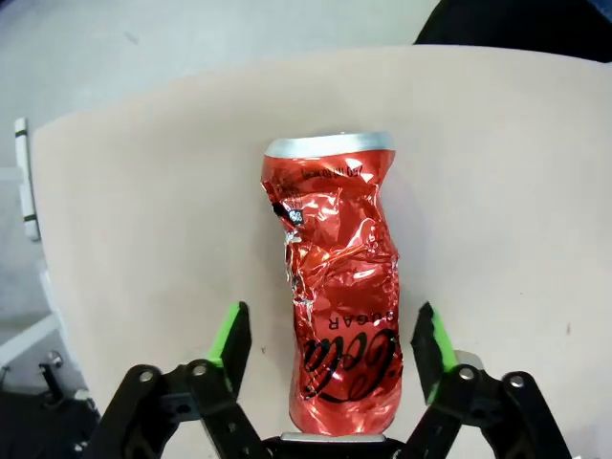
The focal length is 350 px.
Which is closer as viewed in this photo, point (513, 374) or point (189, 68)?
point (513, 374)

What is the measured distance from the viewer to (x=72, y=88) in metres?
1.017

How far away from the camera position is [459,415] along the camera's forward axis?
0.078 meters

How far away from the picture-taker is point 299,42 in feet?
3.238

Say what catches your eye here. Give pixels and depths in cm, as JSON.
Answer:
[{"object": "counter", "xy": [516, 192], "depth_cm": 15.8}, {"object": "crushed red can", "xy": [339, 306], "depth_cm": 12.4}]

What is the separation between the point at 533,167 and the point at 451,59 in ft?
0.233

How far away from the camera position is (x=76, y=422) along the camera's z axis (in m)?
1.013

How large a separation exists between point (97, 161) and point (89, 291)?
75 millimetres

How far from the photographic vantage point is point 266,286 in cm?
16.9

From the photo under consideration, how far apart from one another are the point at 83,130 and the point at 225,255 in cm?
10.8

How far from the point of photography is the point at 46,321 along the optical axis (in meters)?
1.055

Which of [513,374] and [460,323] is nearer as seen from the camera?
[513,374]

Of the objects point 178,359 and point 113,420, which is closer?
point 113,420

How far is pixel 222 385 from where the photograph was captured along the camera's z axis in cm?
9.5

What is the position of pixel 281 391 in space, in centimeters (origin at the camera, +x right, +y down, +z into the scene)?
(-1.4, 8.8, 18.1)

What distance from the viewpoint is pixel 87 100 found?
3.360ft

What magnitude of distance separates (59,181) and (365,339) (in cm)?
18.3

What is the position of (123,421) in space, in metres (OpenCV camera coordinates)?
(-0.048, 0.049, 0.073)
